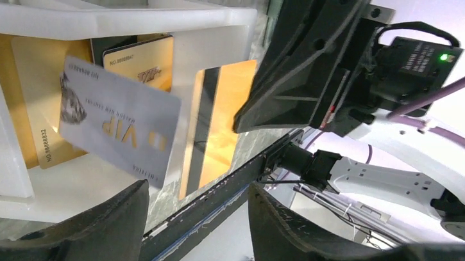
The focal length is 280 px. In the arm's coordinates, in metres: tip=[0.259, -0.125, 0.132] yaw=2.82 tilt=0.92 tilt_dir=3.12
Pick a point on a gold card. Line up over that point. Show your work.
Gold card: pixel (222, 82)
Spot straight below the gripper: (74, 114)
Offset right in the picture ~ 0.040 m
Offset up in the picture ~ 0.043 m
Picture right, in the arm's axes = (cos(yaw), sin(yaw)) = (cos(2.82), sin(2.82)) = (-0.949, 0.316)
Picture up, in the arm's axes = (-sin(yaw), cos(yaw)) = (-0.316, -0.949)
Move = offset right * picture right + offset up * picture up = 0.040 * (-0.949, 0.316) + 0.043 * (-0.316, -0.949) = (-0.052, -0.028) m
Goal = tip + move = (0.259, -0.125) + (-0.052, -0.028) = (0.207, -0.153) m
Distance to move = sqrt((-0.052)**2 + (-0.028)**2) = 0.059 m
Already lined up (within 0.02 m)? 0.059 >= 0.02, so no
